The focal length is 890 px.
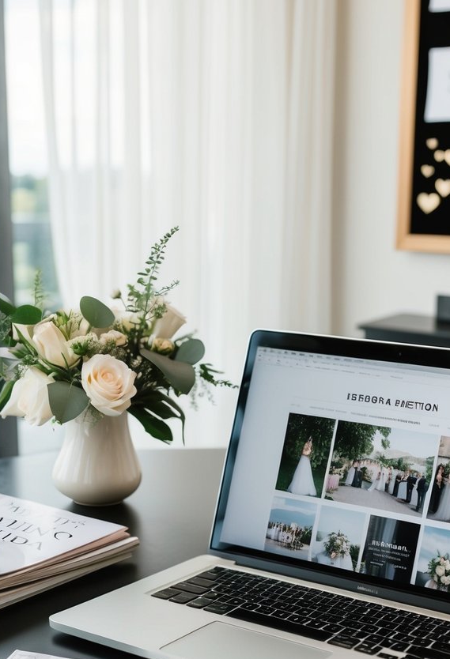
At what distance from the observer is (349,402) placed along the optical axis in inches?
40.1

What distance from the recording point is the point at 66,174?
2465 millimetres

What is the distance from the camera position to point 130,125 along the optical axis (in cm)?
256

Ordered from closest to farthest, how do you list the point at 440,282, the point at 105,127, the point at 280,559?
the point at 280,559 < the point at 105,127 < the point at 440,282

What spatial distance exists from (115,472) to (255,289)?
5.92 feet

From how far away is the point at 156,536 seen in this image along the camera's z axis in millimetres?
1162

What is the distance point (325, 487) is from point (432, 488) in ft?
0.41

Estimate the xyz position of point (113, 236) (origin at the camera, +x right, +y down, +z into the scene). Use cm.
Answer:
(-32, -26, 257)

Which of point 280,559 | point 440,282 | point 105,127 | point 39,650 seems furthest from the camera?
point 440,282

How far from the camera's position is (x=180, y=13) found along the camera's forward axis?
8.79 ft

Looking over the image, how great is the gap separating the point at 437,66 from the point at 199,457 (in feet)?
5.92

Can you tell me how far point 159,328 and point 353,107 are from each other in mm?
2088

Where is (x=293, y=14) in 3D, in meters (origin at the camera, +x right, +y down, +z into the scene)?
(0.23, -1.06, 3.04)

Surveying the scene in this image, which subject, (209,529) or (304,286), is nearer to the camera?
(209,529)

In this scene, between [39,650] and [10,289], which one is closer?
[39,650]

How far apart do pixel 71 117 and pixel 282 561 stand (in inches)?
68.1

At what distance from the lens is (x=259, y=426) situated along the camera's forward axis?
1.07 m

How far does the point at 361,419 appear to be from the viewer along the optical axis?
1.00 m

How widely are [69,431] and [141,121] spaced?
5.05ft

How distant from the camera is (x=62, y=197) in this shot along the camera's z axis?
247cm

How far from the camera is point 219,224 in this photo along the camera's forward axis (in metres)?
2.88

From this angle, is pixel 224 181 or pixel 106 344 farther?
pixel 224 181

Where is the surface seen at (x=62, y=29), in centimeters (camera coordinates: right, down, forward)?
(-43, -79, 240)
